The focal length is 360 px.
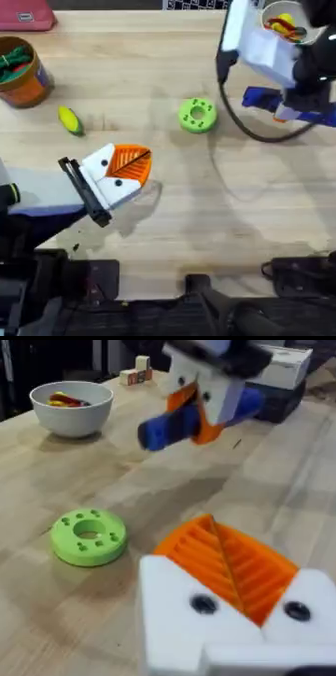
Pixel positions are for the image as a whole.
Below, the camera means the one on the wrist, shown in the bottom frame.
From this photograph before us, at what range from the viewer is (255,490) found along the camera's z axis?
0.568 m

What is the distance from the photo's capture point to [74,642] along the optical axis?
1.045ft

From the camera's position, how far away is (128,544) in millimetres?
435

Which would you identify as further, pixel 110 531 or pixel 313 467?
pixel 313 467

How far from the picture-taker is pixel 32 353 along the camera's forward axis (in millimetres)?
2438

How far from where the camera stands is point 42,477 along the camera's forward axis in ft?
1.772

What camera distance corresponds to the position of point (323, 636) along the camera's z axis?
0.111m

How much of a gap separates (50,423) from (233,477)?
0.324 metres

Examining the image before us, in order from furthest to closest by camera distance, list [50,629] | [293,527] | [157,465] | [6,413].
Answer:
[6,413]
[157,465]
[293,527]
[50,629]

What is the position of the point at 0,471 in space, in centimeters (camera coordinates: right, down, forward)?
(-26.4, -5.8, 54.6)

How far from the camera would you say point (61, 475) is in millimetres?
554

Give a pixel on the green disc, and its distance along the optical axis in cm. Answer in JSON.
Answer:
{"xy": [88, 536], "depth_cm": 43.5}

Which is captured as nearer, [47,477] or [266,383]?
[47,477]

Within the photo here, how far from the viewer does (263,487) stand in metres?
0.576

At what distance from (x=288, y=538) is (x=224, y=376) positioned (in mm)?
218

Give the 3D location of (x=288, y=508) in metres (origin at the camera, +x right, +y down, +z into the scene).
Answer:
(0.167, 0.002, 0.535)

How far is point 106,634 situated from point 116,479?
0.908 ft

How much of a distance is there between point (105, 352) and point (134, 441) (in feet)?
8.439
